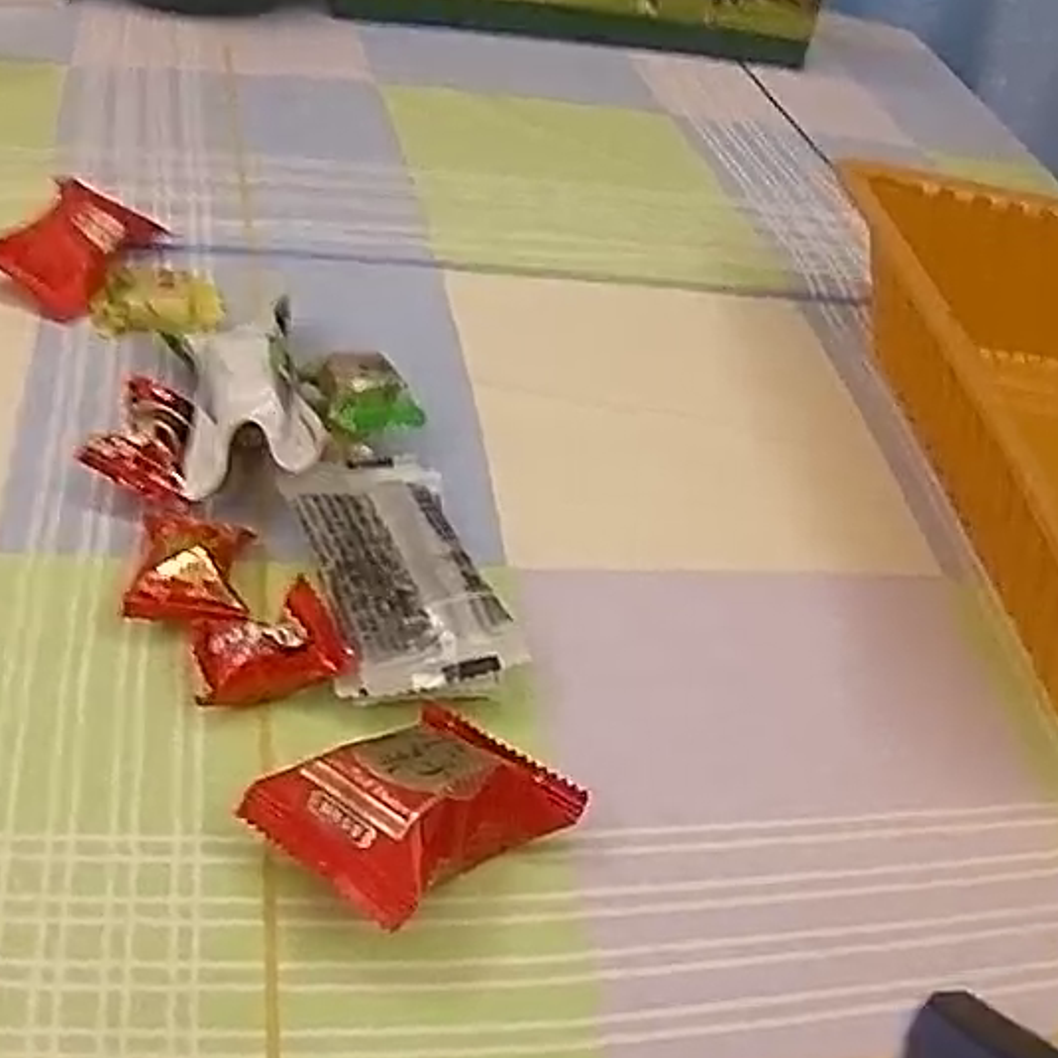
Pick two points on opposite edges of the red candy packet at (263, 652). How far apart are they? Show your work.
Physical size ~ 3.8 cm
Opposite edges: (199, 683), (333, 620)
Size in the image = sqrt((333 - 199)**2 + (683 - 620)**2) = 148 px
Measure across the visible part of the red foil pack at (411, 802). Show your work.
Physical size ~ 3.5 cm
Opposite edges: (373, 737), (454, 874)
Size in the image = sqrt((454 - 373)**2 + (874 - 737)**2) = 159 px
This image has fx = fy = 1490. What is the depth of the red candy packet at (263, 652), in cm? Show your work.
Depth = focal length * physical size / size in the image = 1490 * 3.8 / 148 = 38.3 cm
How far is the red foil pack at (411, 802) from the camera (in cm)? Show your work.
Depth = focal length * physical size / size in the image = 1490 * 3.5 / 159 = 32.8 cm
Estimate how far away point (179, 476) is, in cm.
41.6
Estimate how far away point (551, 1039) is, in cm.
31.6
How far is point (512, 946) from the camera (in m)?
0.333
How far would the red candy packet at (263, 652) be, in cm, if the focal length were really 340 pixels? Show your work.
Depth = focal length * physical size / size in the image = 340 * 3.8 / 148 = 8.7 cm
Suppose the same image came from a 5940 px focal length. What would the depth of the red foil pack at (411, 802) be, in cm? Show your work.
Depth = focal length * physical size / size in the image = 5940 * 3.5 / 159 = 130.8 cm
